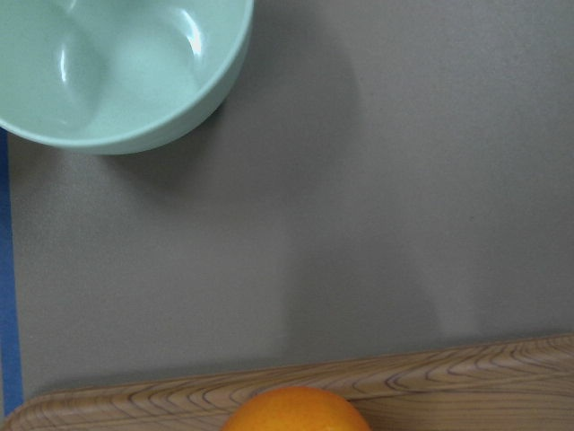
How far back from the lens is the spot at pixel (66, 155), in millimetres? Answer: 227 millimetres
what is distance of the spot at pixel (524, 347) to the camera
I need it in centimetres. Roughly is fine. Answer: 18 centimetres
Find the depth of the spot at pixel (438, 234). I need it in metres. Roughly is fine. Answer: 0.21 metres
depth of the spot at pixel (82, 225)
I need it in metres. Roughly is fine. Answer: 0.22 metres
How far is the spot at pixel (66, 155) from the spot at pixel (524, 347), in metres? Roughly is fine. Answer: 0.25 metres
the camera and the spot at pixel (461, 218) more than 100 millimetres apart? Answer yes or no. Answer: Yes
